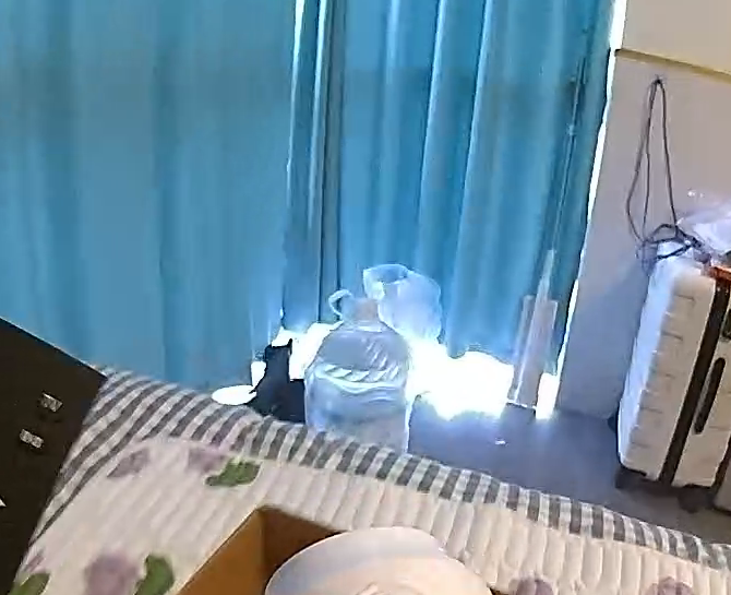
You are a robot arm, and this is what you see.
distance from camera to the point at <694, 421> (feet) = 5.2
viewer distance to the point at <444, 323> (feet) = 7.4
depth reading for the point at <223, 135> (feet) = 5.9
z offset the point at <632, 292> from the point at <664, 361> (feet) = 1.3
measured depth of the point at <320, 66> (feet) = 6.9
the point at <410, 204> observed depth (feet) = 7.3
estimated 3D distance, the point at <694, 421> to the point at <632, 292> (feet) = 1.7
